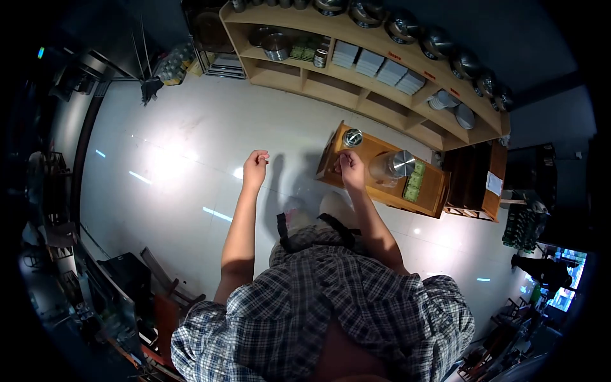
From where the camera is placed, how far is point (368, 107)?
1.455 m

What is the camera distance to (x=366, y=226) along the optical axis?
1.467 feet

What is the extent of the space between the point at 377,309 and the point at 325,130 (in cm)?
139.5

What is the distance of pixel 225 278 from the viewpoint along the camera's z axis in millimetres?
367

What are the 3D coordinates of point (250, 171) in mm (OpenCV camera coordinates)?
(-137, -31, 480)

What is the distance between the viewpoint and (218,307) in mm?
214

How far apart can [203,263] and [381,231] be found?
5.392 feet

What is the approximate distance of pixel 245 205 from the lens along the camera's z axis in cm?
45.8

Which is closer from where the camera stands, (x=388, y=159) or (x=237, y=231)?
(x=237, y=231)

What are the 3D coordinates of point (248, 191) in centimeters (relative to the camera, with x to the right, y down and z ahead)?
(-14.0, 1.7, 46.7)

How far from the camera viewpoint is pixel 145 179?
4.867 feet

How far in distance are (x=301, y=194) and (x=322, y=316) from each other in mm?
1282

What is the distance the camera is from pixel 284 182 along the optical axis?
4.797 ft

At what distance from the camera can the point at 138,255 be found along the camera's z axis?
137.3cm

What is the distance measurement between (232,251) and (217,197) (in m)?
1.233

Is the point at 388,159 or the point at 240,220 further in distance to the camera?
the point at 388,159

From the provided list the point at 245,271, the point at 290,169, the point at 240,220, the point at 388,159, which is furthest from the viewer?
the point at 290,169

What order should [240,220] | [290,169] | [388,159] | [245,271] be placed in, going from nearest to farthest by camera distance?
[245,271]
[240,220]
[388,159]
[290,169]

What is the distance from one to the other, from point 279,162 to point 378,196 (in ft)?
2.767

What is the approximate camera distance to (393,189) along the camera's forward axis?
843 mm

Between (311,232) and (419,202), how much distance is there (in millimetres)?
704

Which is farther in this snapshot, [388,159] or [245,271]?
[388,159]

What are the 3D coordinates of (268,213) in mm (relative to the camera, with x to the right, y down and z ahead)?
(-275, 224, 1438)
